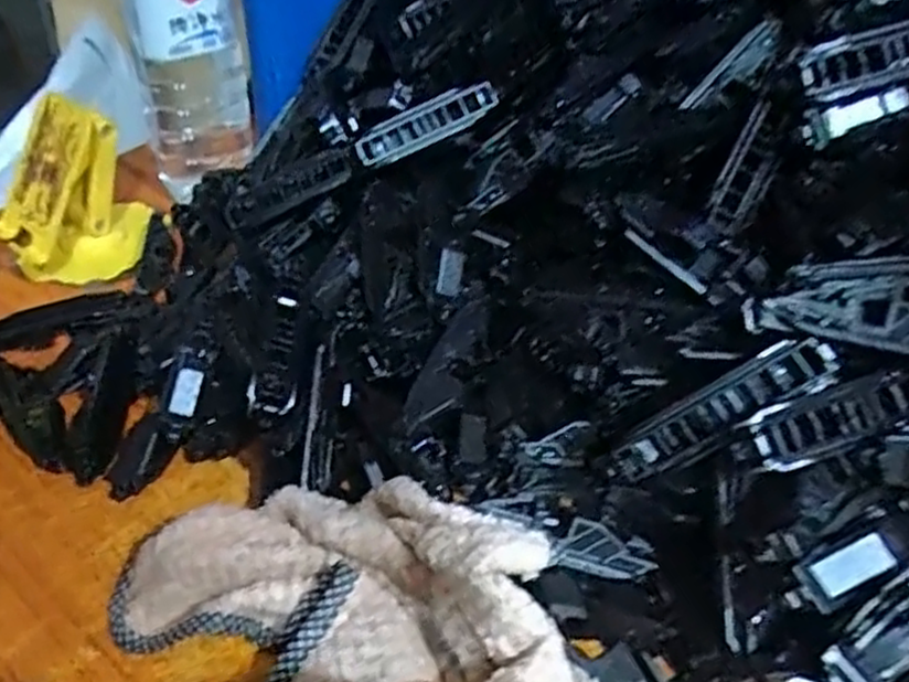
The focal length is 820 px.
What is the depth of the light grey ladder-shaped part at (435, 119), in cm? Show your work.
Endpoints: (357, 155), (497, 92)
Actual size ~ 7.8 cm
Apparent size = sqrt((497 - 357)**2 + (155 - 92)**2) = 154 px
Distance = focal length * actual size / apparent size = 820 * 7.8 / 154 = 41.5 cm
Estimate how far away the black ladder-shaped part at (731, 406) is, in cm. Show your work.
Endpoints: (608, 474), (830, 347)
Actual size ~ 8.8 cm
Apparent size = sqrt((830 - 608)**2 + (474 - 347)**2) = 256 px
Distance = focal length * actual size / apparent size = 820 * 8.8 / 256 = 28.2 cm
